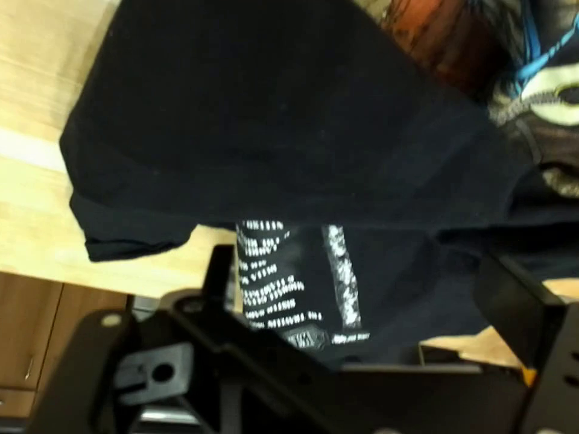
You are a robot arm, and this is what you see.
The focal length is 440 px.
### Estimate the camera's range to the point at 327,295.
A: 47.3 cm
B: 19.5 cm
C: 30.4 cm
C

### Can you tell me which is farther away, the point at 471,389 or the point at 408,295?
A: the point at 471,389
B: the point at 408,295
B

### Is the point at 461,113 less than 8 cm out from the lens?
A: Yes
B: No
B

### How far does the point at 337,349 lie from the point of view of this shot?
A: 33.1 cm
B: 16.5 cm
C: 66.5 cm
A

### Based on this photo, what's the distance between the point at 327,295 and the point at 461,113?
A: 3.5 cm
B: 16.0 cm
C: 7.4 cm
B

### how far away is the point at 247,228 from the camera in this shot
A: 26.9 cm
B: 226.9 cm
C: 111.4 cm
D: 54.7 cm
A

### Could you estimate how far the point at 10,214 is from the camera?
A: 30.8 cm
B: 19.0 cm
A

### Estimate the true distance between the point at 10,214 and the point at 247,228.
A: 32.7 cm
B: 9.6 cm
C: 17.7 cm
C

